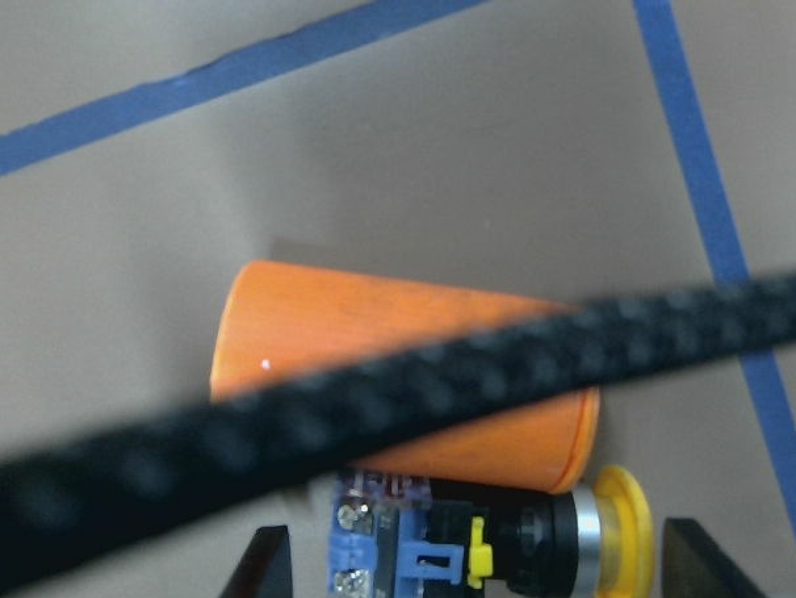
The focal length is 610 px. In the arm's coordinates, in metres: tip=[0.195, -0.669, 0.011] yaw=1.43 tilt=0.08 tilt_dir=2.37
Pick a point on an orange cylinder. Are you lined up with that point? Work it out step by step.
Orange cylinder: at (296, 318)
Spot straight below the gripper: (471, 536)
Error right in the image ≈ -0.039 m
Error up in the image ≈ 0.060 m
Image right, in the arm's axes = (cos(yaw), sin(yaw)) = (cos(1.43), sin(1.43)) = (0.140, 0.990)
Image up, in the arm's axes = (-sin(yaw), cos(yaw)) = (-0.990, 0.140)
Move = error right · image right + error up · image up = -0.039 · (0.140, 0.990) + 0.060 · (-0.990, 0.140) = (-0.065, -0.030) m
Target = tip + move = (0.195, -0.669) + (-0.065, -0.030) = (0.130, -0.699) m
Length of the move = √((-0.065)² + (-0.030)²) = 0.072 m
Lined up (within 0.02 m)? 0.072 ≥ 0.02, so no
